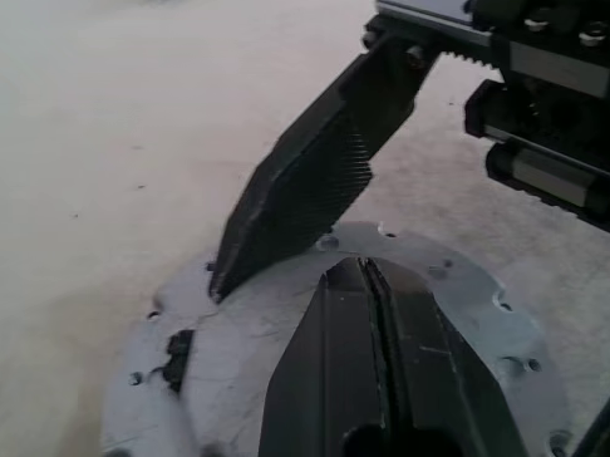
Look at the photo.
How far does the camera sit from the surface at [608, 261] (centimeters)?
Estimated at 18.0 centimeters.
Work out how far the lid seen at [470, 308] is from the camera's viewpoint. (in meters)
I'd estimate 0.116 meters.
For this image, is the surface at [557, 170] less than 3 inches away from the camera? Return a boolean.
false
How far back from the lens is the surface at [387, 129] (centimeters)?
Around 12.7 centimeters.
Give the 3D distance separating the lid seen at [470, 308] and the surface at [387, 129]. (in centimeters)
4.9 centimeters
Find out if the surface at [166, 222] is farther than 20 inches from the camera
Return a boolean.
false
